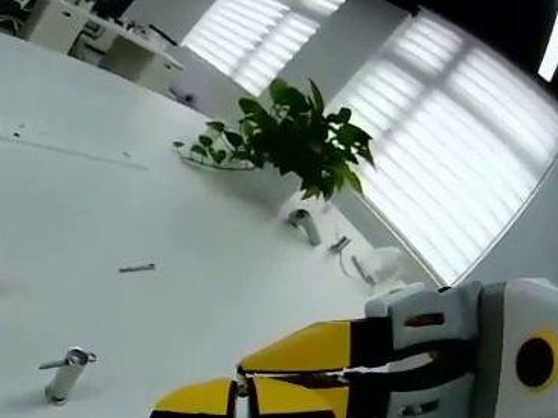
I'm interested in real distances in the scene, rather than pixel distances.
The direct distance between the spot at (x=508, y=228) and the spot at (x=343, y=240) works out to 177 cm.
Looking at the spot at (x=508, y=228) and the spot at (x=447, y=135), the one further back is the spot at (x=447, y=135).
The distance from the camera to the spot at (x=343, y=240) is 110 cm.
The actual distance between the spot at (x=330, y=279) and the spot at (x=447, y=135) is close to 208 cm.
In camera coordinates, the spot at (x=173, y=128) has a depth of 89 cm.
